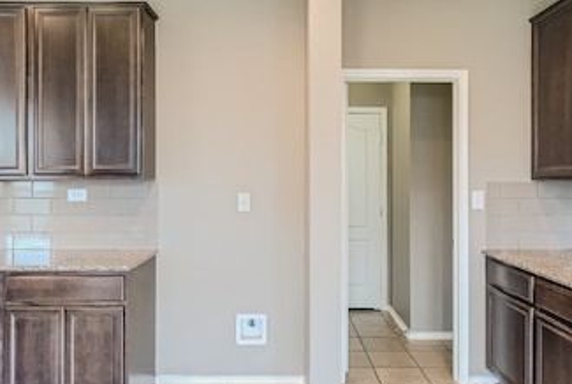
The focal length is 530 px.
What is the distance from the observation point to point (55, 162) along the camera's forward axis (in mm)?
3180

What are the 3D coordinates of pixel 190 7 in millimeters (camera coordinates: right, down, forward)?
(-627, -1219, 3463)

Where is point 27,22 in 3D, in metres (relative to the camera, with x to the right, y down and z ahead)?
(-1.54, -1.01, 3.13)

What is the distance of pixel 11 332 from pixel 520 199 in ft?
10.5

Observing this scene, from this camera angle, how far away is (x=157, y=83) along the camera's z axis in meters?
3.47

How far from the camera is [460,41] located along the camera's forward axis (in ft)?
11.4

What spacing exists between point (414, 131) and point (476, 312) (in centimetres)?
163

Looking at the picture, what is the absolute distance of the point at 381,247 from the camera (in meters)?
5.57

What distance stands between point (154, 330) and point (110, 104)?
147cm

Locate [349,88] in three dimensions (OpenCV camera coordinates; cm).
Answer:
(66, -107, 542)

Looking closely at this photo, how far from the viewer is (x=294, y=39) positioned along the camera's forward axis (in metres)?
3.46

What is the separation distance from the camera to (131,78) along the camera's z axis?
314cm

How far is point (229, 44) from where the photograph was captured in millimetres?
3468

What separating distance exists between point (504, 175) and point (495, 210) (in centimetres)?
24

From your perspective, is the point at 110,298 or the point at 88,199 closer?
the point at 110,298

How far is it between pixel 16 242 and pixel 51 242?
9.2 inches

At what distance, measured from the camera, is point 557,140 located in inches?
123

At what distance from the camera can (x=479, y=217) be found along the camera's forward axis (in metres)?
3.50

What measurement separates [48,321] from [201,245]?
1.01 meters

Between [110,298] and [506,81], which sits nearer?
[110,298]
